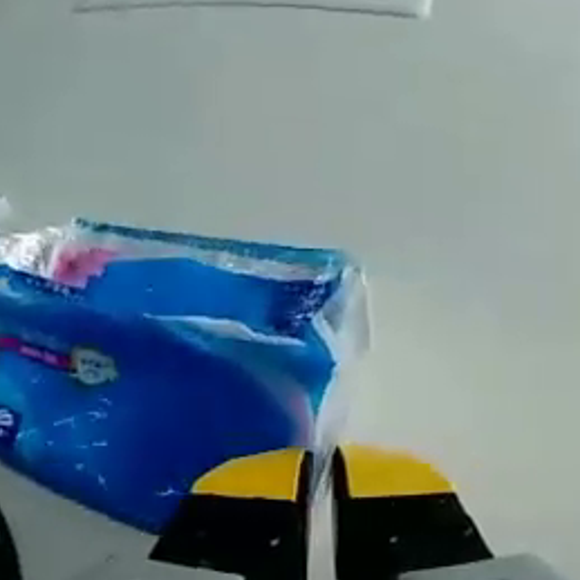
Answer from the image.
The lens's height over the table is 15.2 cm.
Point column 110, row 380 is 3.1 cm above the table.
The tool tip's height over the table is 1.6 cm.
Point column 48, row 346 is 3.3 cm above the table.
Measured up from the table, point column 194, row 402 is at 2.9 cm.
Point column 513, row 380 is 0.0 cm above the table.
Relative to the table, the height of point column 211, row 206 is 0.0 cm.
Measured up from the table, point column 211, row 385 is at 3.2 cm.
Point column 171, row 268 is 3.3 cm above the table.
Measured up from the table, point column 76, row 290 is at 4.0 cm.
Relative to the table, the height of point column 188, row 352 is 3.8 cm.
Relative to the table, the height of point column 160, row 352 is 3.7 cm.
